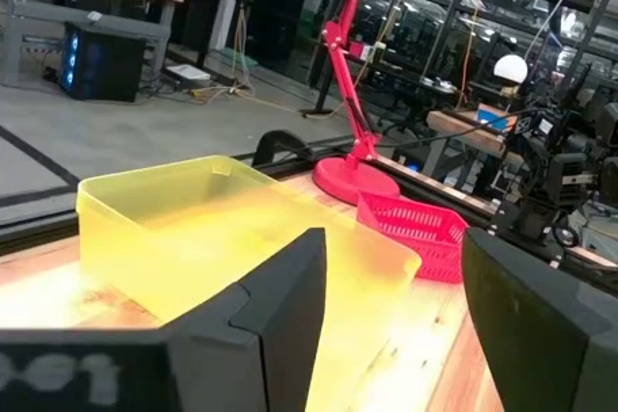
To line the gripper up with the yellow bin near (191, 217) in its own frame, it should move 18 centimetres to the left and 14 centimetres down.
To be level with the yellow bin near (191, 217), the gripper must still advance 31 centimetres.
